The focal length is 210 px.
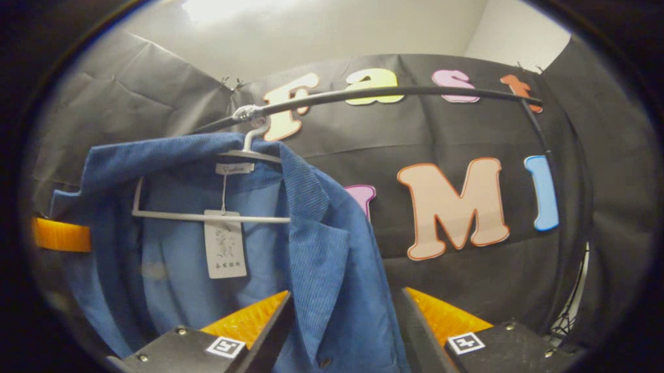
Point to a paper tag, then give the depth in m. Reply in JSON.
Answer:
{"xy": [225, 244], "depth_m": 0.220}

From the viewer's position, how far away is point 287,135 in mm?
737

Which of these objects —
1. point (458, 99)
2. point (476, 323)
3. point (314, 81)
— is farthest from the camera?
point (314, 81)

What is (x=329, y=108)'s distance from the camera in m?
0.743

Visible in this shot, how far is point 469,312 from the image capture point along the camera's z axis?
41.2 cm

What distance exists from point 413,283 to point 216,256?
0.515 m

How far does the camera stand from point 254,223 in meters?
0.244

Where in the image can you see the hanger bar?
[207,217]

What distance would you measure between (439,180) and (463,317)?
0.539m

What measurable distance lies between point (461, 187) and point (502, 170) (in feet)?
0.622

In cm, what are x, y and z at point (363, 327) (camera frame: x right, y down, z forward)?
(4.2, 22.6, 23.0)

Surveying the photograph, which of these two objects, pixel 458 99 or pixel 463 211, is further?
pixel 458 99

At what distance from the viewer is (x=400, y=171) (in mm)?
589

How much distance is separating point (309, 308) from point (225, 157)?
0.246m

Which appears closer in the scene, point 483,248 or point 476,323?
point 476,323

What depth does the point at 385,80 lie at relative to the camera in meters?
0.729

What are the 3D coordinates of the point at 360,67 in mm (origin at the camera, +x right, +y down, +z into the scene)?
(116, -614, 789)

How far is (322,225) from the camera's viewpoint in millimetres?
260

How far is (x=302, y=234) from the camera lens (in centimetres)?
24.9
